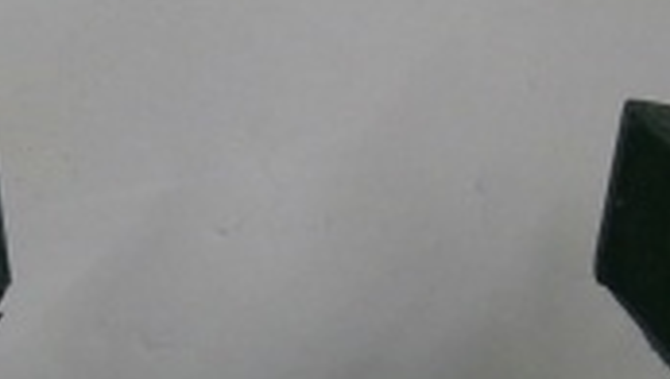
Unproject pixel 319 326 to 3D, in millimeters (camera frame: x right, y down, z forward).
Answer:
(-3, 22, 136)

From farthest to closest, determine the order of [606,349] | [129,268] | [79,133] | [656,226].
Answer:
[79,133]
[129,268]
[606,349]
[656,226]

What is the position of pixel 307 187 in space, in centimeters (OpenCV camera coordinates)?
(-0.5, 0.0, 15.2)

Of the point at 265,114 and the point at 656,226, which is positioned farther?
the point at 265,114

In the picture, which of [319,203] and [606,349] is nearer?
[606,349]

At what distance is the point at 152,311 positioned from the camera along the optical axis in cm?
14.3

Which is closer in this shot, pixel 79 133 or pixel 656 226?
pixel 656 226

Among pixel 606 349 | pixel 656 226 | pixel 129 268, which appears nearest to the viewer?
pixel 656 226

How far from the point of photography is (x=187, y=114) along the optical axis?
0.167 meters

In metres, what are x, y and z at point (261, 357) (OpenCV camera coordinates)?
(-0.012, 0.027, 0.135)

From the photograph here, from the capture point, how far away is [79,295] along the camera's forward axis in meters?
0.147

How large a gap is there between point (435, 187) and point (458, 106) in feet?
0.059

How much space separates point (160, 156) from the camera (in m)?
0.162

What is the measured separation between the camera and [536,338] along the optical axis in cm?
12.9

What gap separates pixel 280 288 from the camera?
141 millimetres

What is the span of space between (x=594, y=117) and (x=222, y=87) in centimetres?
7.1

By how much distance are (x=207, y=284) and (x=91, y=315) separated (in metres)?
0.022

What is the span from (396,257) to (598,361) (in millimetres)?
35

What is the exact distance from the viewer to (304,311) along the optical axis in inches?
5.43

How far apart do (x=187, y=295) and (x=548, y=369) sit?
60mm

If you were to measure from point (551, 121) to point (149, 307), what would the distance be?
0.253 ft

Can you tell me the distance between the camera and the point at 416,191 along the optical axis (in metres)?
0.147

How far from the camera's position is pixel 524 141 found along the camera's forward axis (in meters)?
0.149
